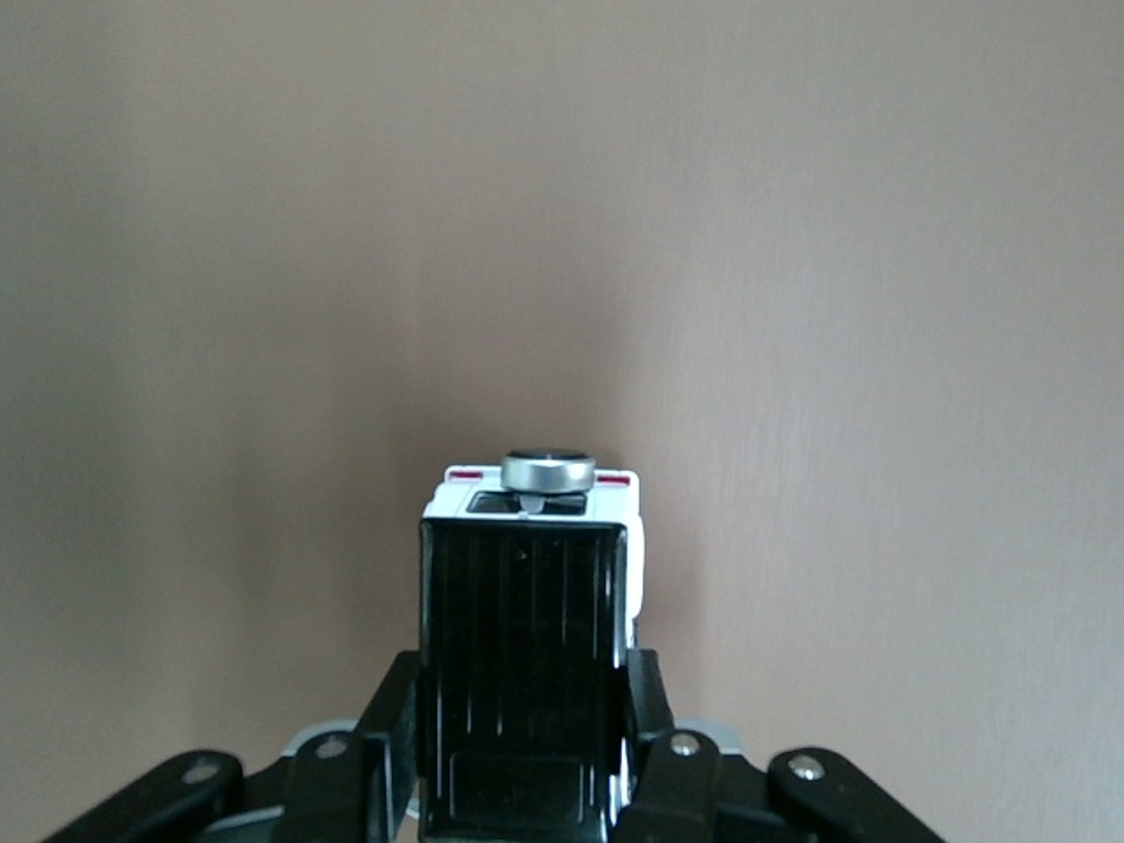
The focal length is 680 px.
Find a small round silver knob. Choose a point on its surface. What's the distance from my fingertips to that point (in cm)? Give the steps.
Where the fingertips would meet: at (524, 686), depth ≈ 16.4 cm
Small round silver knob: at (547, 471), depth ≈ 14.1 cm
Ahead = object depth - fingertip depth = 14.1 - 16.4 = -2.3 cm
Right of the fingertips ≈ 0.6 cm
Down from the fingertips ≈ -5.3 cm
Distance = √(ahead² + right² + down²) = √((-2.3)² + 0.6² + (-5.3)²) = 5.8 cm
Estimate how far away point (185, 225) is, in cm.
18.4
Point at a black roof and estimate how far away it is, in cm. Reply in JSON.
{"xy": [522, 657], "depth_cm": 13.2}
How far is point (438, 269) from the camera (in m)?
0.181
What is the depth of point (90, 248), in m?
0.187
